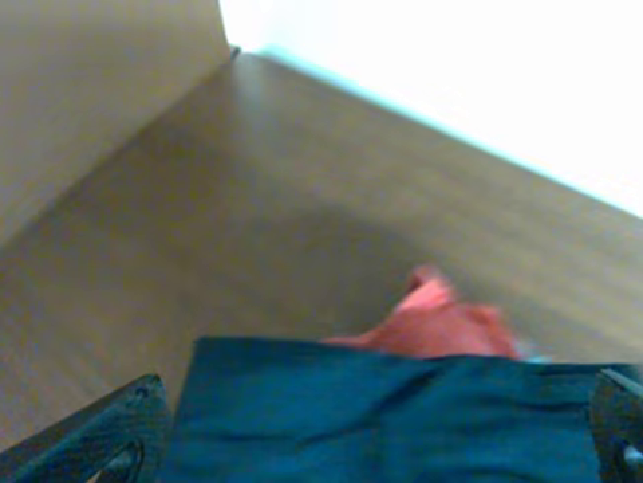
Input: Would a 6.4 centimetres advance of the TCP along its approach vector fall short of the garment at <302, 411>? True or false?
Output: True.
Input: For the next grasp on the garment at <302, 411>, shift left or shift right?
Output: Should be left.
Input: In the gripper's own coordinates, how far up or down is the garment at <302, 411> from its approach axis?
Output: The gripper should go 16.7 centimetres down.
